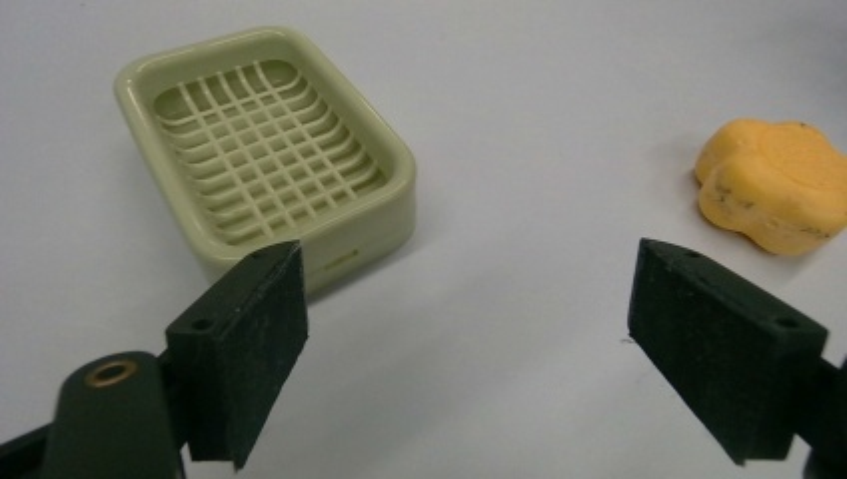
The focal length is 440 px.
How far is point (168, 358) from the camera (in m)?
0.07
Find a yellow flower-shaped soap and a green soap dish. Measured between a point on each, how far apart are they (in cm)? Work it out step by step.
Yellow flower-shaped soap: at (772, 166), depth ≈ 17.8 cm
Green soap dish: at (280, 164), depth ≈ 17.7 cm
Offset in the image plane ≈ 20.3 cm
Depth offset = 17.8 - 17.7 = 0.1 cm
Distance = √(offset in the image plane² + depth offset²) = √(20.3² + 0.1²) = 20.3 cm
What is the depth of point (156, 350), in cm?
14.7
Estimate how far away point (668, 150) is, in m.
0.23
